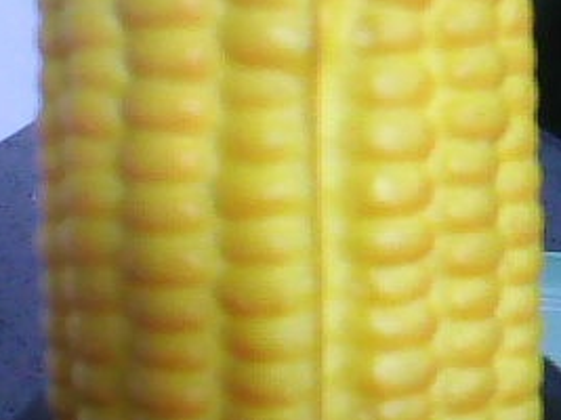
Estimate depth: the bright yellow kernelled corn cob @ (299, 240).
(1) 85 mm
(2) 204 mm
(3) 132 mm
(1)
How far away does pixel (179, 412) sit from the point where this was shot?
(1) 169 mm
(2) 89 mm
(2)
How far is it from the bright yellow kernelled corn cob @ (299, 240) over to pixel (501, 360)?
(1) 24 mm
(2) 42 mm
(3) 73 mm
(1)
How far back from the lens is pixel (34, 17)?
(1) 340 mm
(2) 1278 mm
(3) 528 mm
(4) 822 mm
(3)
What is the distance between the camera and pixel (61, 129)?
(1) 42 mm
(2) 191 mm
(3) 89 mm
(3)
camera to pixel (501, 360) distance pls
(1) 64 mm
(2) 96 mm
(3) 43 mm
(2)
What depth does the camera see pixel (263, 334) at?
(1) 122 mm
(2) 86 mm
(2)
